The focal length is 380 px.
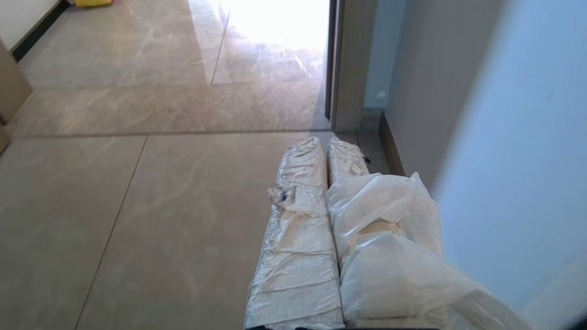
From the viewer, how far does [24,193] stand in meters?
0.976

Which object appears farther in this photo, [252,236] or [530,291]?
[252,236]

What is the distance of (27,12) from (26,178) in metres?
0.898

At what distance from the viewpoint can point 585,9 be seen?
347 millimetres

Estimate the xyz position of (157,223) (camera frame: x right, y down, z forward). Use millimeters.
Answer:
(-331, 142, 904)

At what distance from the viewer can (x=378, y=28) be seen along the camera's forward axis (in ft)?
2.954

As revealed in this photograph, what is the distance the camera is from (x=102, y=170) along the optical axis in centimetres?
102.8

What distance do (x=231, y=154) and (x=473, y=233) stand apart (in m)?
0.679

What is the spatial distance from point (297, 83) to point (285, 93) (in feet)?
0.221

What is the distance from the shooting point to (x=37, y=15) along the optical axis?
157.2 centimetres

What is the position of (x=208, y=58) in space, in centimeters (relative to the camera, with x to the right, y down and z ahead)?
(-32.2, -40.1, 142.0)

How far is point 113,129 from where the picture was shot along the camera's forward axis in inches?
45.24

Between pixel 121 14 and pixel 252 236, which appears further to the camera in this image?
pixel 121 14

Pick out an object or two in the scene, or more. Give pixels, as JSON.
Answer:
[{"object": "thin white translucent trash bag", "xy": [395, 252]}]

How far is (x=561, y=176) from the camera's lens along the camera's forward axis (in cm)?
38.3

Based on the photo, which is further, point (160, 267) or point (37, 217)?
point (37, 217)

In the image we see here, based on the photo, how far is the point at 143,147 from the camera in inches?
42.86

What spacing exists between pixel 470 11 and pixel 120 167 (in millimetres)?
915
